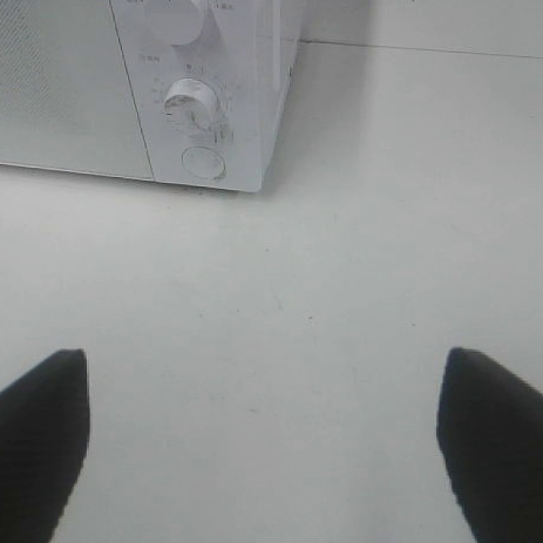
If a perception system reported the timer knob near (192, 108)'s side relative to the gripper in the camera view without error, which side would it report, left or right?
Left.
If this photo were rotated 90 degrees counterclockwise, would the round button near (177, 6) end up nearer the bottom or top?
Bottom.
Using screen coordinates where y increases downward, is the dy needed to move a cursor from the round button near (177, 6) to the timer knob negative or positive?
Positive.
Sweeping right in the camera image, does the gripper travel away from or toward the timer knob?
Away from.
